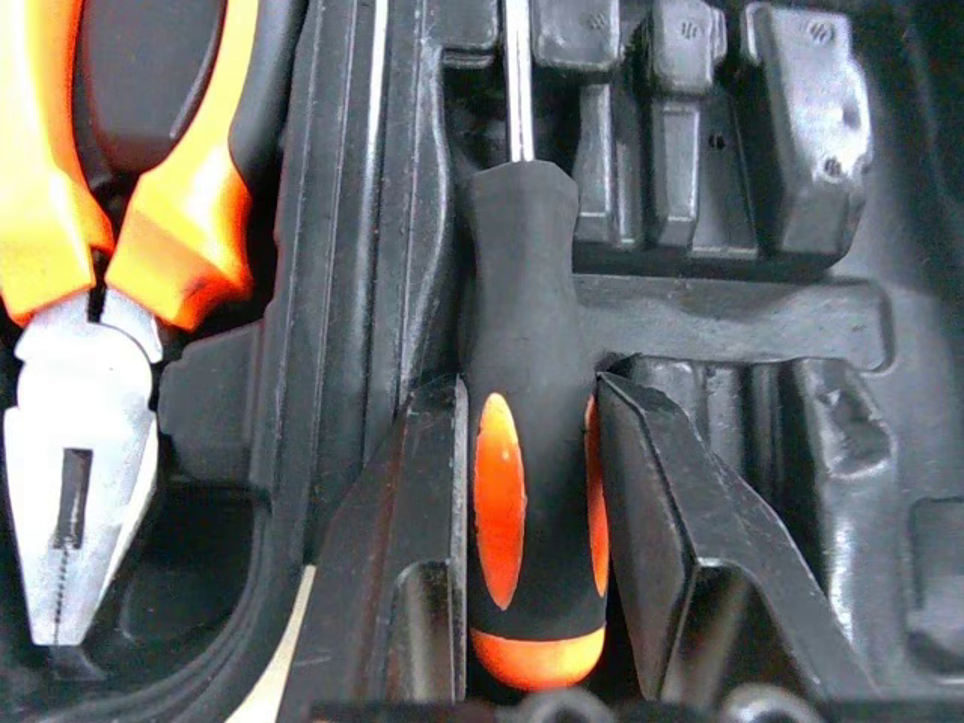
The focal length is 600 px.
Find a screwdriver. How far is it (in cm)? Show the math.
Location: (539, 535)
Opposite edges: (467, 346), (583, 343)
Span in the image = √((583 - 467)² + (346 - 343)²) = 116 px
Actual span ≈ 1.8 cm
Distance = focal length × actual span / span in the image = 600 × 1.8 / 116 = 9.3 cm
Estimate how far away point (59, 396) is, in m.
0.085
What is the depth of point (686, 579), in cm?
6.1
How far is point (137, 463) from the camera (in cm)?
8.5
